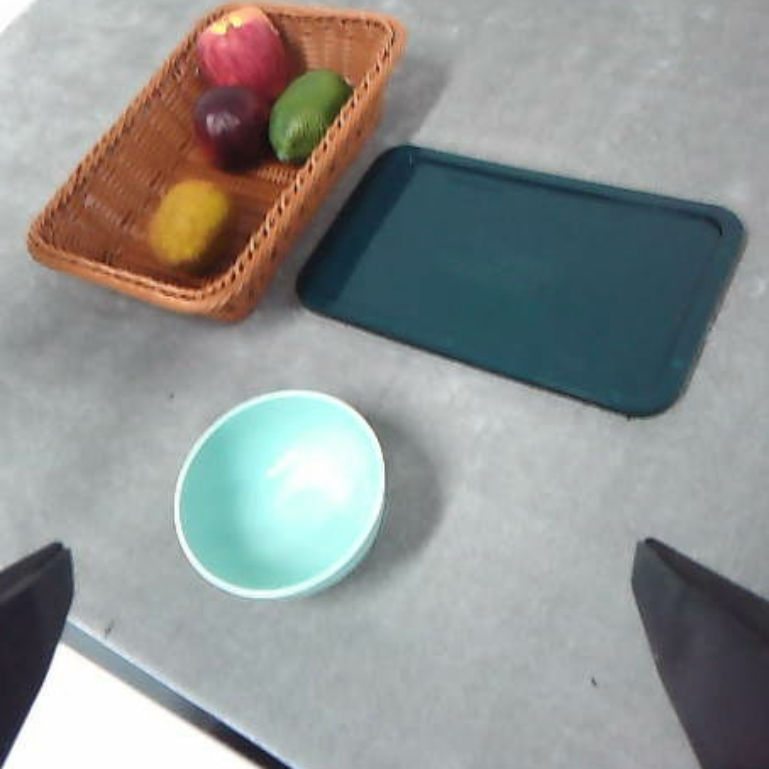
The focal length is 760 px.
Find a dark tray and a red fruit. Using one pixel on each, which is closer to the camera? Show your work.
Dark tray: at (569, 287), depth ~ 49.7 cm
Red fruit: at (239, 49), depth ~ 59.6 cm
Depths: 49.7 < 59.6
Closer to the camera: dark tray
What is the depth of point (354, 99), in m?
0.552
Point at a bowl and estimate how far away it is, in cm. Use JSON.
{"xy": [280, 485], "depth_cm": 47.3}
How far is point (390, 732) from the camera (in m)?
0.391
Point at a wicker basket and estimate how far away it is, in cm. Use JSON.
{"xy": [88, 232], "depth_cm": 59.8}
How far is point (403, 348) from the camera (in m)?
0.509
